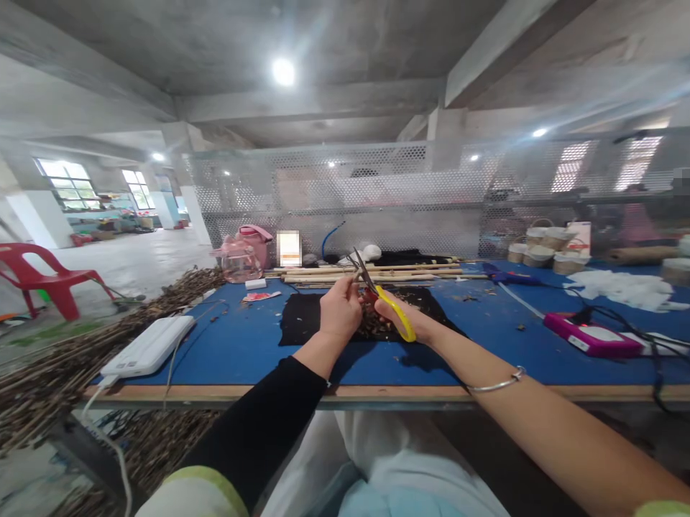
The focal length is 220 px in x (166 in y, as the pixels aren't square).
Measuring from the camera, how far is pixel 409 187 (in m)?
0.748

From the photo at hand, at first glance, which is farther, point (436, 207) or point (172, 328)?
point (436, 207)

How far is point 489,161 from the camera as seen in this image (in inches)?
249.41

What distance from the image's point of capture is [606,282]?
557 mm

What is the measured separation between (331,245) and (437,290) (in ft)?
1.292

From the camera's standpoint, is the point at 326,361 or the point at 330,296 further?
the point at 330,296

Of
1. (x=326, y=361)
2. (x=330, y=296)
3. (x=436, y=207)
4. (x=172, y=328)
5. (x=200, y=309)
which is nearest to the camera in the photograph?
(x=326, y=361)

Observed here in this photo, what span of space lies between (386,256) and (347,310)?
486 millimetres

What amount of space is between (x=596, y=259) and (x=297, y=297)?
1.068 metres

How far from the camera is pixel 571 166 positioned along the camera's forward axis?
24.168ft

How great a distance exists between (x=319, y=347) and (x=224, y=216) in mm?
724

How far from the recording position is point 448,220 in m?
0.848

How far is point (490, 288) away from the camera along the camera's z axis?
58.3cm

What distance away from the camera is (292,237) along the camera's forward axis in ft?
2.642

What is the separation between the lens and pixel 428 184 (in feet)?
2.461

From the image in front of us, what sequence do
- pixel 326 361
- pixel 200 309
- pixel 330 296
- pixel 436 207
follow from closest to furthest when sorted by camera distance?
pixel 326 361 < pixel 330 296 < pixel 200 309 < pixel 436 207

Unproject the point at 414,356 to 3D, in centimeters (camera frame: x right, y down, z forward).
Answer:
(10.5, 19.9, 35.0)

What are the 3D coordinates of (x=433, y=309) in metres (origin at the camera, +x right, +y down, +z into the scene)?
(0.187, 0.143, 0.488)

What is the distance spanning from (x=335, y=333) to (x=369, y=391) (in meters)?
0.103

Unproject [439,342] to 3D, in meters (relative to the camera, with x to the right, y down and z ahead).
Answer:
(0.123, 0.146, 0.299)

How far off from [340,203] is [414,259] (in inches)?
13.76

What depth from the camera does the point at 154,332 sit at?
384 mm
